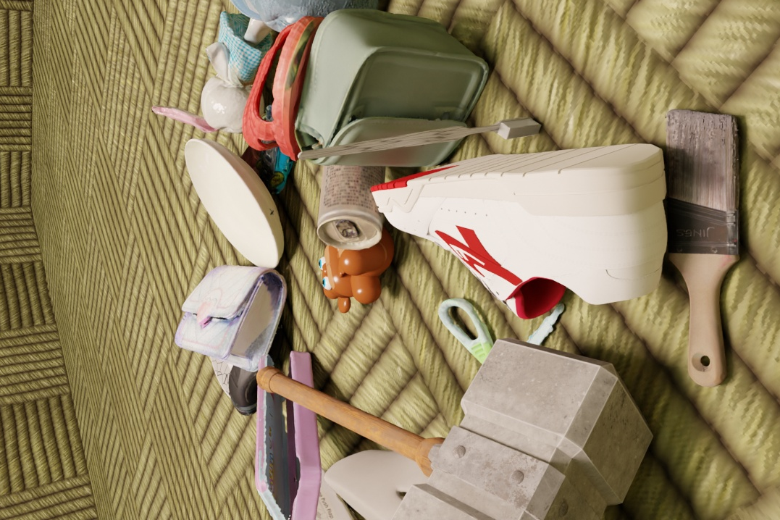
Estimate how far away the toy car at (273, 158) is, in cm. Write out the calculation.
Edges: (266, 105), (278, 194)
Real span across the line of sight ~ 10.2 cm
Span in the image = sqrt((278 - 266)**2 + (194 - 105)**2) = 90 px
Focal length ~ 660 px
Depth = focal length * real span / span in the image = 660 * 10.2 / 90 = 74.8 cm
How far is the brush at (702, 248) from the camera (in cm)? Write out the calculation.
Edges: (702, 111), (701, 386)
Real span across the line of sight ~ 14.7 cm
Span in the image = sqrt((702 - 701)**2 + (386 - 111)**2) = 275 px
Depth = focal length * real span / span in the image = 660 * 14.7 / 275 = 35.3 cm
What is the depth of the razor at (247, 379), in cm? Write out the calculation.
Edges: (281, 322), (243, 414)
Real span across the line of sight ~ 13.0 cm
Span in the image = sqrt((281 - 243)**2 + (414 - 322)**2) = 100 px
Depth = focal length * real span / span in the image = 660 * 13.0 / 100 = 85.8 cm
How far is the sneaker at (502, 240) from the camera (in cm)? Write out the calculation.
Edges: (377, 208), (666, 184)
Real span across the line of sight ~ 19.5 cm
Span in the image = sqrt((666 - 377)**2 + (208 - 184)**2) = 290 px
Depth = focal length * real span / span in the image = 660 * 19.5 / 290 = 44.4 cm
